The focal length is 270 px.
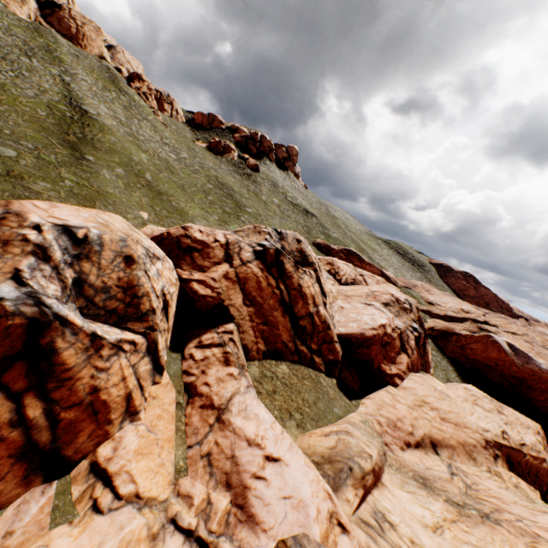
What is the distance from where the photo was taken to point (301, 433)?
15781 mm

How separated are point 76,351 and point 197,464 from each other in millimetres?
6962

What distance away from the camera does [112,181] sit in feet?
87.2

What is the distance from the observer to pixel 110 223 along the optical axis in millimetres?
13641

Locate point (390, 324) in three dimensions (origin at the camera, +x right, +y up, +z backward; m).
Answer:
(10.96, -4.78, -25.69)

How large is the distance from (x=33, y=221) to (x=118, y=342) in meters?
5.41

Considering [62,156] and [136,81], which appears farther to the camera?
[136,81]

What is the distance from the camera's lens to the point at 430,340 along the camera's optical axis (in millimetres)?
39281

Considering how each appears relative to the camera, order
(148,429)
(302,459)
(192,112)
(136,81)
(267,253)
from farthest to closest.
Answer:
(192,112) > (136,81) > (267,253) > (302,459) > (148,429)

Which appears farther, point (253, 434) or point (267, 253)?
point (267, 253)

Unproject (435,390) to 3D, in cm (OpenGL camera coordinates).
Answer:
(1382, -1000, -2345)

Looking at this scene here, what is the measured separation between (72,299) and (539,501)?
96.3ft

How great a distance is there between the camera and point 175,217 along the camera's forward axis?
1129 inches

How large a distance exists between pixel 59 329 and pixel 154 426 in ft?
19.7

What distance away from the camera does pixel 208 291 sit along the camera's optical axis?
58.7 ft

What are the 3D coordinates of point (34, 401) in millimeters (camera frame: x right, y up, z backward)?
(-7540, -4006, -8633)

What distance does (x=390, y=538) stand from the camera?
11.5m

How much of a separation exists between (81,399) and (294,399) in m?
11.8

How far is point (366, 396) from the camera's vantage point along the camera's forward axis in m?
22.0

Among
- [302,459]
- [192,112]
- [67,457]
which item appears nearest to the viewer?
[67,457]

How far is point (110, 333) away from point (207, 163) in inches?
1828

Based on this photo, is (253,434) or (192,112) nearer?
(253,434)

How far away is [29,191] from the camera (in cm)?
1970
